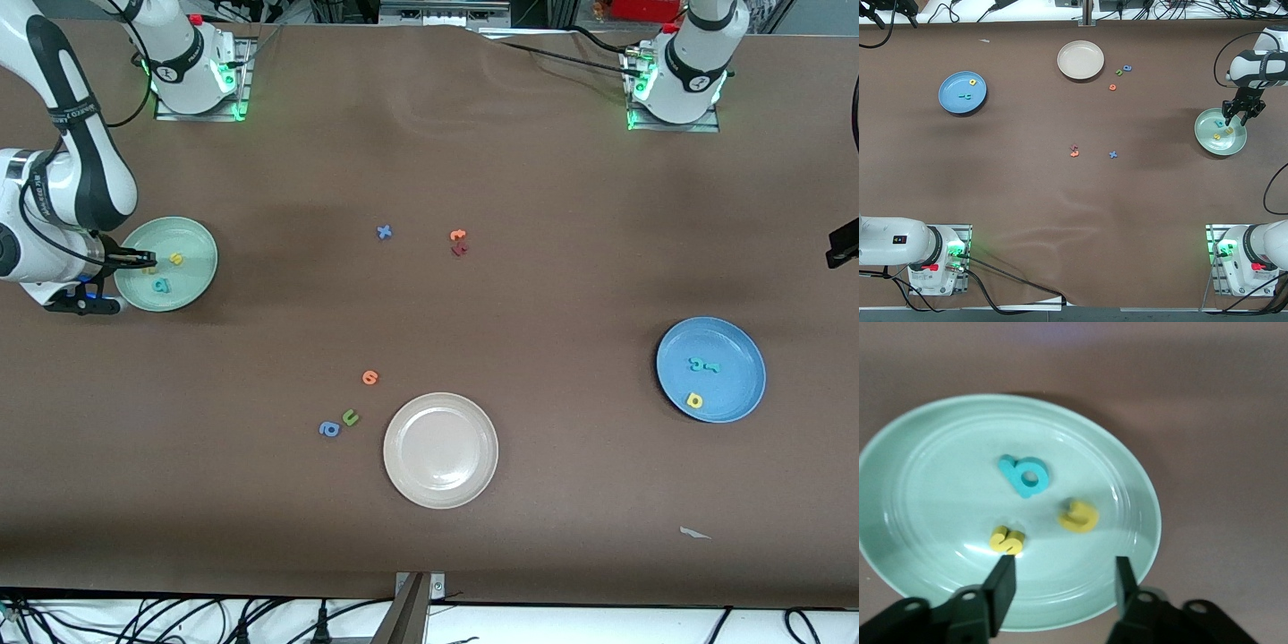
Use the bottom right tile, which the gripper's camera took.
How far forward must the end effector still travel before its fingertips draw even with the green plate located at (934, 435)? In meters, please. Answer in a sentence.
To be level with the green plate located at (934, 435), the gripper must still advance 0.015 meters.

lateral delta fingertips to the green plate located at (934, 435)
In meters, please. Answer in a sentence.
The left/right displacement of the green plate located at (934, 435) relative to the tool tip is 0.078 meters to the left.

